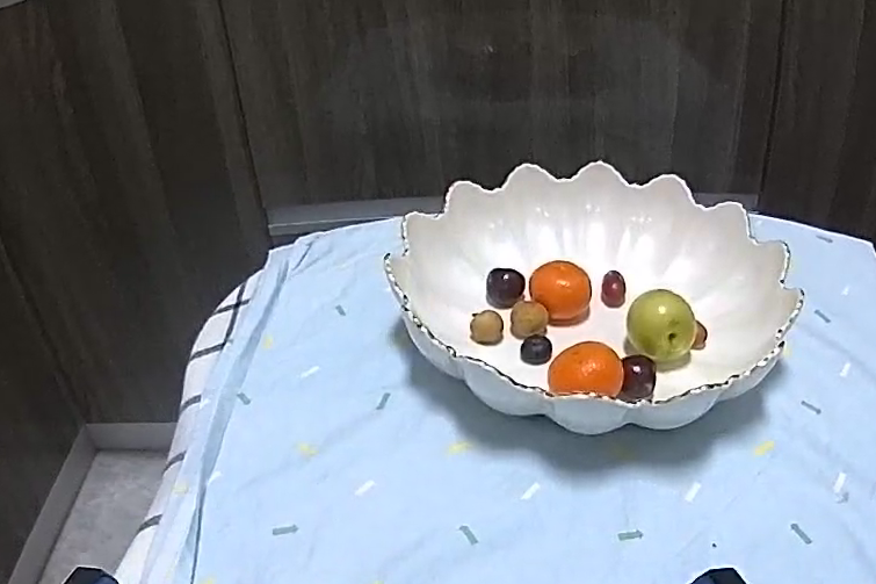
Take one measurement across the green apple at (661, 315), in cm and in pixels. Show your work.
Actual span ≈ 4.8 cm
Edge pixels: (661, 289), (661, 362)
Span in pixels = 362 - 289 = 73 px
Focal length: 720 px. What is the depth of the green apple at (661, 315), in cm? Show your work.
Distance from the camera = focal length × actual span / span in pixels = 720 × 4.8 / 73 = 47.3 cm
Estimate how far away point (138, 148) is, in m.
0.76
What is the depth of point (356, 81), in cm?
70.3
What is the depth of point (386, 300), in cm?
55.5
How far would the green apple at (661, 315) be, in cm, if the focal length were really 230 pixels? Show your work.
Distance from the camera = focal length × actual span / span in pixels = 230 × 4.8 / 73 = 15.1 cm
